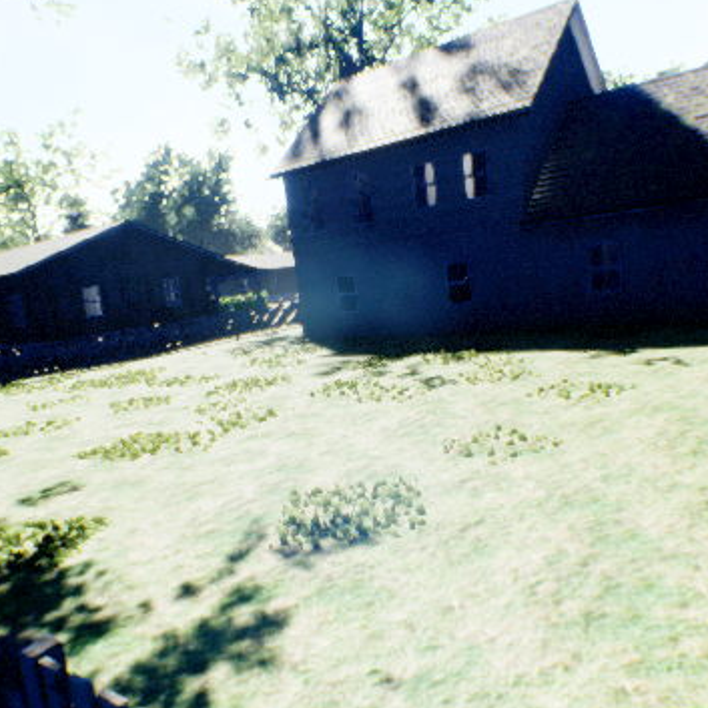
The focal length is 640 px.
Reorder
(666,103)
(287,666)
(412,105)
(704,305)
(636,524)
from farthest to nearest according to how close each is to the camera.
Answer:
(412,105)
(666,103)
(704,305)
(636,524)
(287,666)

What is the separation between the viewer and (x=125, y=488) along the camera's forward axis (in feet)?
28.9

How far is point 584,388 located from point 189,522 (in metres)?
7.68

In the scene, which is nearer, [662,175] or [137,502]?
[137,502]

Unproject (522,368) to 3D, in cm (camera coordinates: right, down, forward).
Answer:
(378, 34, 1455)

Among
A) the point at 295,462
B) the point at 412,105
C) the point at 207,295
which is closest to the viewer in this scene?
the point at 295,462

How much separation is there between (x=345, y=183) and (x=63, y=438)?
628 inches

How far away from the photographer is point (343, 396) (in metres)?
13.7

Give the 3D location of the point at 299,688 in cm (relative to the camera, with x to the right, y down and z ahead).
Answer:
(-35, 213, 396)

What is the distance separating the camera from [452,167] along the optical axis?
22.6 meters

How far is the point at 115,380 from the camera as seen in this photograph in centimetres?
2137

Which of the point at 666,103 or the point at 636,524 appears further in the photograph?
the point at 666,103

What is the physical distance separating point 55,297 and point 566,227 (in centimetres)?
2377

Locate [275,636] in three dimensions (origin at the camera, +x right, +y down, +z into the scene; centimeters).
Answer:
(-58, 208, 459)

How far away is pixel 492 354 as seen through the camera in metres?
17.2

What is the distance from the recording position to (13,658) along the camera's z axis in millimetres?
2405

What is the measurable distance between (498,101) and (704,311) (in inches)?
367

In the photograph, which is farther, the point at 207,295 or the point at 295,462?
the point at 207,295

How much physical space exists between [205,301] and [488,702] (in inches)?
1444

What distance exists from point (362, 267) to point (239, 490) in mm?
18186

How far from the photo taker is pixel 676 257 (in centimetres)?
1889

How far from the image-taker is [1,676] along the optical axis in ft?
8.36

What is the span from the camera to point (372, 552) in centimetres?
584
